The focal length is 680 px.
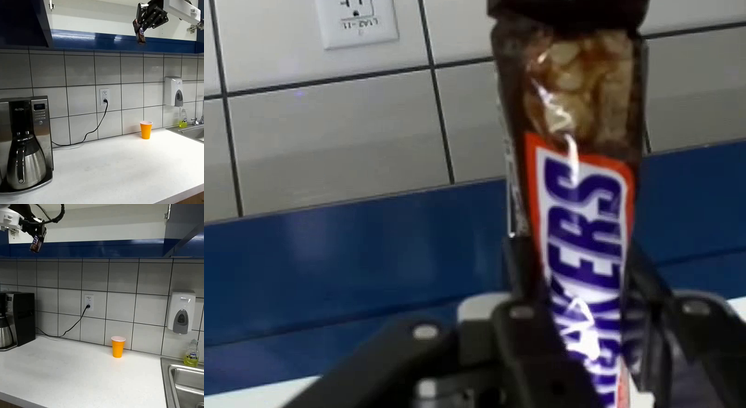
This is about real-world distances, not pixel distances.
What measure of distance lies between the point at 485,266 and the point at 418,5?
43.3cm

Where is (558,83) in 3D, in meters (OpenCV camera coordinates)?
(0.017, -0.025, 0.139)

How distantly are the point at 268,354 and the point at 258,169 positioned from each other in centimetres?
37.5

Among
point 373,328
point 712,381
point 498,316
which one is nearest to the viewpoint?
point 712,381

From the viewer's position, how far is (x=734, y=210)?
327mm

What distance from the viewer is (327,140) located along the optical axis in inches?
25.39

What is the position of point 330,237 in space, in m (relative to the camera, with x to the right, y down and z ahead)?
(-0.065, 0.015, 0.300)

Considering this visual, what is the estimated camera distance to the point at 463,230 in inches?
12.16

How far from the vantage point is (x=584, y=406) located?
9.1cm

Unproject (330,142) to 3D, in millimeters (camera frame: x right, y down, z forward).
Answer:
(-139, -59, 645)

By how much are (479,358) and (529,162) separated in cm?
4.5

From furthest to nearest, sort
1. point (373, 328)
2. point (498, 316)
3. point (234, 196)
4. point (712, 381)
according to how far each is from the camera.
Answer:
point (234, 196) → point (373, 328) → point (498, 316) → point (712, 381)

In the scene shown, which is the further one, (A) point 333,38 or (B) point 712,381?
(A) point 333,38

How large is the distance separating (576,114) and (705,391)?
2.39 inches

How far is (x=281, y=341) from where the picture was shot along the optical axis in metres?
0.291

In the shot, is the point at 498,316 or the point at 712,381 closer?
the point at 712,381

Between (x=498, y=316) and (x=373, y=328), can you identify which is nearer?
(x=498, y=316)

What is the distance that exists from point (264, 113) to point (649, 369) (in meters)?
0.567

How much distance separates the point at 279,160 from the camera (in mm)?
636

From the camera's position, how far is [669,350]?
0.412ft

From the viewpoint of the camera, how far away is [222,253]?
293mm

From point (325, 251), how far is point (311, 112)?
0.375 meters

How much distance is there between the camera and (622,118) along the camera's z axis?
140 mm
